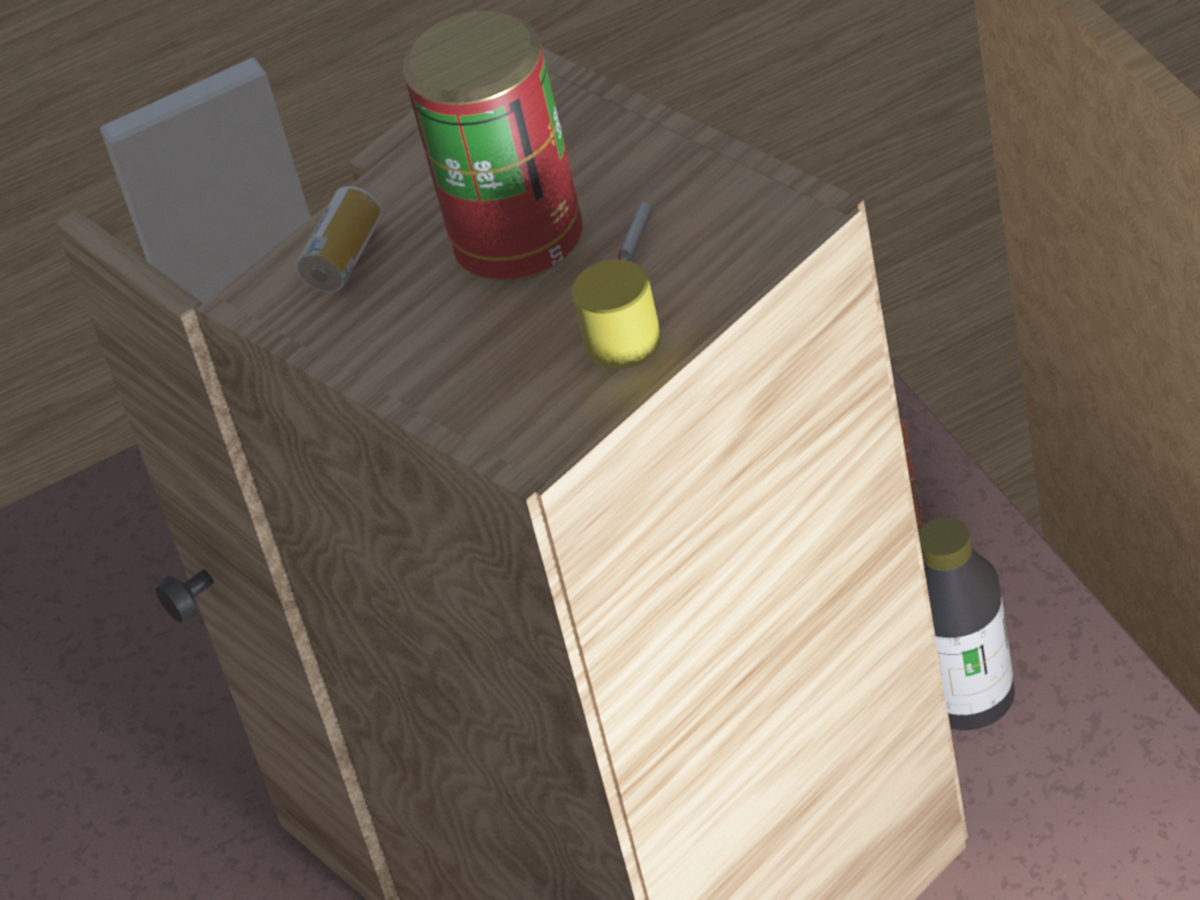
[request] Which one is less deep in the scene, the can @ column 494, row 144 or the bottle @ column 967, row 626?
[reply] the can
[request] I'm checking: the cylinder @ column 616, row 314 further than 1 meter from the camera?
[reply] yes
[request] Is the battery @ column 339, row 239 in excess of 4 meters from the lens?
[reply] no
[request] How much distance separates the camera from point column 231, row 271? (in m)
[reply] 3.69 meters
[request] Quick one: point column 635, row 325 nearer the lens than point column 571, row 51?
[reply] yes
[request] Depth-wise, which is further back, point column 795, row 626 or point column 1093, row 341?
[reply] point column 1093, row 341
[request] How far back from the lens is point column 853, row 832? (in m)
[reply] 2.02 meters
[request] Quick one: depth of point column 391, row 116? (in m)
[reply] 4.15 meters
